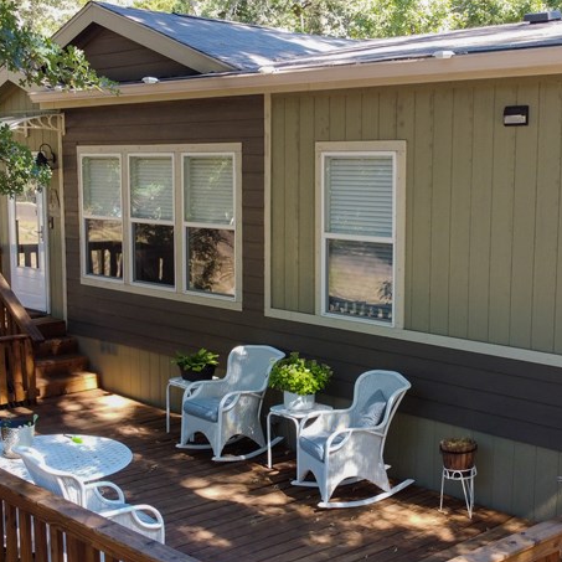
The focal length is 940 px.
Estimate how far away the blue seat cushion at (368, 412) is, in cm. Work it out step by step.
Opposite edges: (375, 391), (375, 426)
Real span: about 24.7 cm
Span in pixels = 426 - 391 = 35 px
Distance = focal length * real span / span in pixels = 940 * 24.7 / 35 = 663.4 cm
